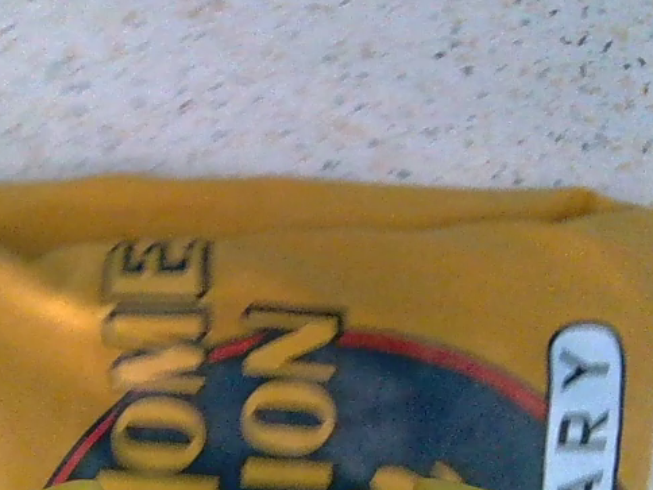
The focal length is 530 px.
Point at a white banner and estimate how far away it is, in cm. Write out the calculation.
Location: (584, 413)
Opposite edges: (548, 420), (621, 424)
Apparent span = sqrt((621 - 548)**2 + (424 - 420)**2) = 73 px
True span ~ 1.8 cm
Depth = focal length * true span / apparent span = 530 * 1.8 / 73 = 13.1 cm
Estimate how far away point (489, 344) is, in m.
0.123
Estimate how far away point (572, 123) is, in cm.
14.0
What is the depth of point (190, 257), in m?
0.129
